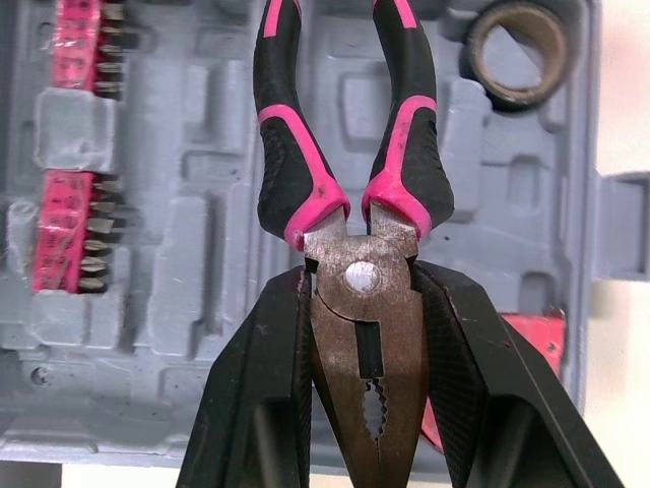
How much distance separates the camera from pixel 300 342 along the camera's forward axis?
0.217 feet

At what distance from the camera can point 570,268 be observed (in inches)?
6.09

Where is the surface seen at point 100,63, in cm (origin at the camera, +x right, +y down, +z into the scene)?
(-9.0, -7.2, 15.7)

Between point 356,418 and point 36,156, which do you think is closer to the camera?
point 356,418

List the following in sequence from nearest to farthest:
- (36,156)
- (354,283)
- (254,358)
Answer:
(254,358) → (354,283) → (36,156)

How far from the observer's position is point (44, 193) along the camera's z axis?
0.493 ft

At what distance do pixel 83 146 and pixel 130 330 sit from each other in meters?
0.073

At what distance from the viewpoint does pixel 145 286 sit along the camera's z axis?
15.7 centimetres

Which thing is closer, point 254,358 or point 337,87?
point 254,358

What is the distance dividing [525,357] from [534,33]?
0.152 metres

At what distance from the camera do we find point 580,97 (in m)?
0.157

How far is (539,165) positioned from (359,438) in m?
0.136

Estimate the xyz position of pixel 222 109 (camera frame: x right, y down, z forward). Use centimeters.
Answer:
(-4.1, -5.5, 16.0)

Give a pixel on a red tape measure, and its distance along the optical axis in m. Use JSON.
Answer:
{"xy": [533, 329], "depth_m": 0.150}

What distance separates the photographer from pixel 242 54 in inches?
6.27

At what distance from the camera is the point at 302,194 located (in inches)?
3.63

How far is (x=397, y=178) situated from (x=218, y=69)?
0.107 metres

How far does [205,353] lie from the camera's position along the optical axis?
15.4 cm
